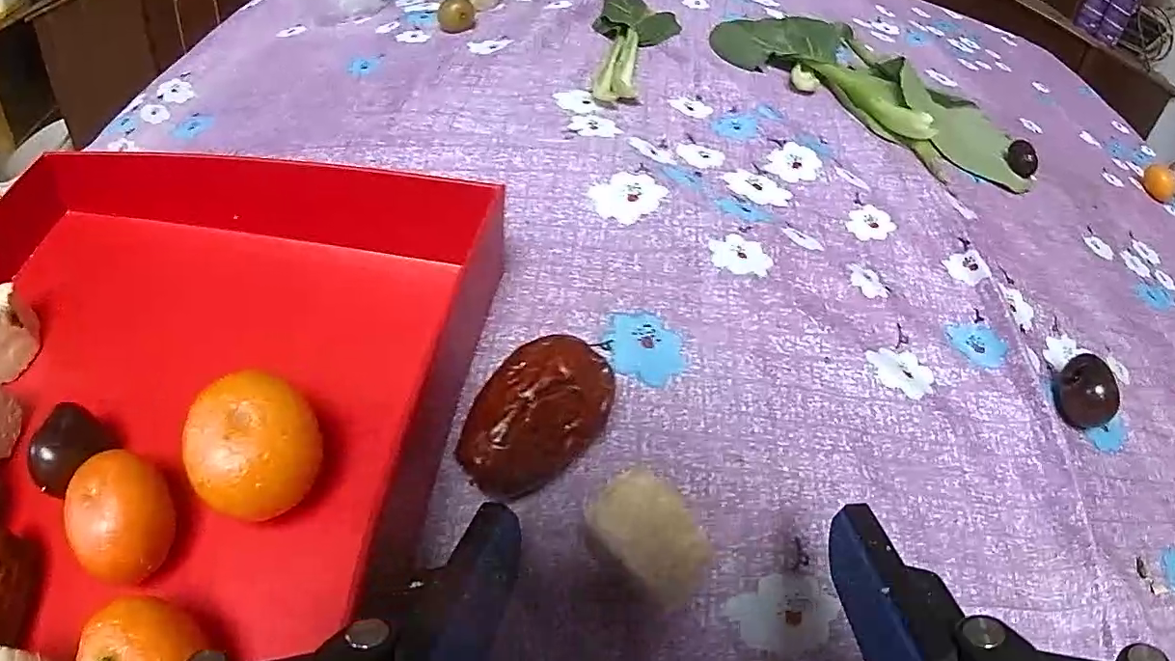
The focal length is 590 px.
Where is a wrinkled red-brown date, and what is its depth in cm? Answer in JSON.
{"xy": [540, 410], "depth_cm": 13.4}
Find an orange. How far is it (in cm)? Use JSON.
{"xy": [251, 432], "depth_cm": 10.4}
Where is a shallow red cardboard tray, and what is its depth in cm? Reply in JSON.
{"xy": [293, 271], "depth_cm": 16.6}
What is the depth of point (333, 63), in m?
0.270
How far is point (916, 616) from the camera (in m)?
0.079
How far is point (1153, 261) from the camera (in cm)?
29.4
